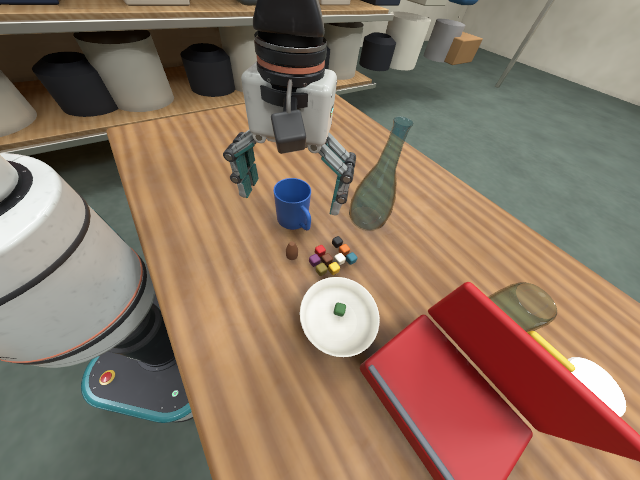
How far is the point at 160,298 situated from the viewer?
0.463 m

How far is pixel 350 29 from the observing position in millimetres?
1925

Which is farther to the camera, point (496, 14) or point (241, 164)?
point (496, 14)

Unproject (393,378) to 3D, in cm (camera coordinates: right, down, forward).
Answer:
(11.8, 22.3, 37.2)

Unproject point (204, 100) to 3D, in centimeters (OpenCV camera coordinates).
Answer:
(-85.5, -103.3, 171.3)

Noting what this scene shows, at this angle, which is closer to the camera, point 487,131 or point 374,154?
point 374,154

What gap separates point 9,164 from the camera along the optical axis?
361mm

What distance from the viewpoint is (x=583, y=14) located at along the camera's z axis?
397.8 cm

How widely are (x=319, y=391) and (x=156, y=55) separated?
205.6cm

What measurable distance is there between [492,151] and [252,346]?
3.102m

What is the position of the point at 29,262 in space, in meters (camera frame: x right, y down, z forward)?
(-0.417, 0.032, 0.332)

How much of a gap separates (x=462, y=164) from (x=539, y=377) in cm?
249.1

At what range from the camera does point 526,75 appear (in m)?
4.324

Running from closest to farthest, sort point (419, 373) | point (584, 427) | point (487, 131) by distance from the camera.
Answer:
point (584, 427) < point (419, 373) < point (487, 131)

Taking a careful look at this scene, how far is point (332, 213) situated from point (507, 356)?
30.4 cm

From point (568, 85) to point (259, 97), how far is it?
662.6 centimetres

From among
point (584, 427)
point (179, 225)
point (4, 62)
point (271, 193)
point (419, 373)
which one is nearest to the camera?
point (584, 427)

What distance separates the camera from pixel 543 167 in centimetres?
240.8

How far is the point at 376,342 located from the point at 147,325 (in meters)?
0.690

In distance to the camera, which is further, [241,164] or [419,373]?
[419,373]

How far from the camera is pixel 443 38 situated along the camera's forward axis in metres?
2.719

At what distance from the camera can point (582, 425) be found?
0.866 feet

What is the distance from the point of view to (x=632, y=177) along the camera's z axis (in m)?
2.461
